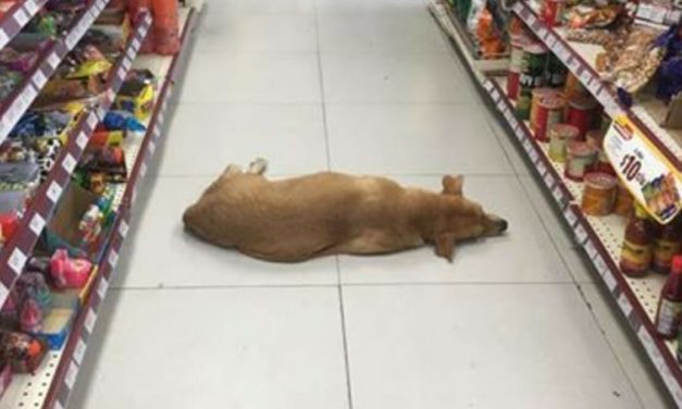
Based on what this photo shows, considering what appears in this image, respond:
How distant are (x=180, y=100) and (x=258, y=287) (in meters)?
1.66

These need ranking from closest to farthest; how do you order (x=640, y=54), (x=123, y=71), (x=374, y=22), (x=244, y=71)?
(x=640, y=54) → (x=123, y=71) → (x=244, y=71) → (x=374, y=22)

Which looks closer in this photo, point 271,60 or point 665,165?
point 665,165

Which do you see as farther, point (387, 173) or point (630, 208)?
point (387, 173)

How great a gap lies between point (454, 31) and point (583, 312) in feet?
7.95

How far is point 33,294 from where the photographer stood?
209 centimetres

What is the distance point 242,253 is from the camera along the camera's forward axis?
9.04 ft

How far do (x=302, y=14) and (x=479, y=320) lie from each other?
133 inches

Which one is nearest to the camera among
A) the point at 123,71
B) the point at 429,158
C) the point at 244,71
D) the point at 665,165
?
the point at 665,165

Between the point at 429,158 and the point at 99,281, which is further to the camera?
the point at 429,158

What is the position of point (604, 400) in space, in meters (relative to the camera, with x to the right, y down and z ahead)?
(0.69, 0.52, 2.23)

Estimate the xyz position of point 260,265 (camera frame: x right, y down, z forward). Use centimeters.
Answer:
(-26, 20, 271)

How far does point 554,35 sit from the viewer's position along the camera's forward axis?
3021 millimetres

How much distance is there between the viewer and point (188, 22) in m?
4.45

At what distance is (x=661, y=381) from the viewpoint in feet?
7.51

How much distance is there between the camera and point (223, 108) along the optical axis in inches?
154

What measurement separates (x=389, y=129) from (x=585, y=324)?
1505mm

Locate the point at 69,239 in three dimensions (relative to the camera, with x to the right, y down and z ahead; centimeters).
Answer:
(-80, 10, 247)

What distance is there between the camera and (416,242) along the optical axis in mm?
2768

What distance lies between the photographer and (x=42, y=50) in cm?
226

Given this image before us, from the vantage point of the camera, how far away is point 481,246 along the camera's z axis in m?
2.88

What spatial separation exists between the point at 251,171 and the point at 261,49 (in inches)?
66.4

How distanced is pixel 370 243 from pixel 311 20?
2.93 metres
